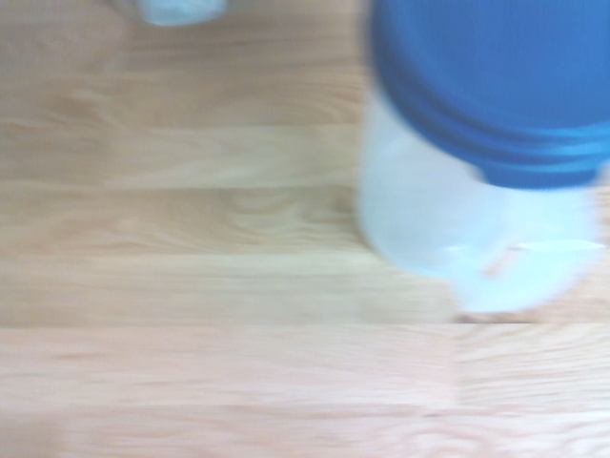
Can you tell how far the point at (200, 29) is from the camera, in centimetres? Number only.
46.5
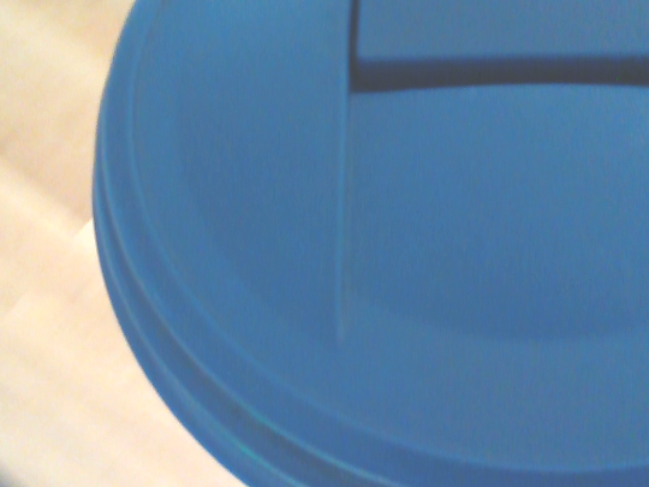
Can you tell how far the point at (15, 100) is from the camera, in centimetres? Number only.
48.0
